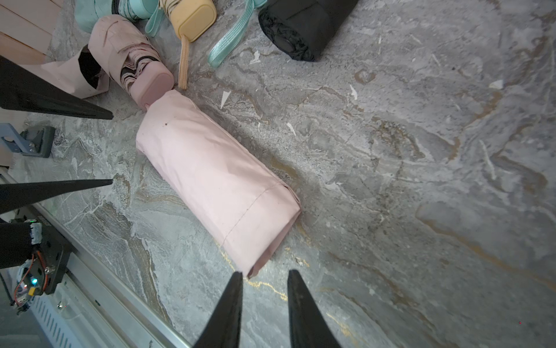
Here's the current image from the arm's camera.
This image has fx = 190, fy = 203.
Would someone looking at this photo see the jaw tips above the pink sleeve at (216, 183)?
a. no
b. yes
a
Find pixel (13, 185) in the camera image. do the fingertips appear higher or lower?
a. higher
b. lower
b
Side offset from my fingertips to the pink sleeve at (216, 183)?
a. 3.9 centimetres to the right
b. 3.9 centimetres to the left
b
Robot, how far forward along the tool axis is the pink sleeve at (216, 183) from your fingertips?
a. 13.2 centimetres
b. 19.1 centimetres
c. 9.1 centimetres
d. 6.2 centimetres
d
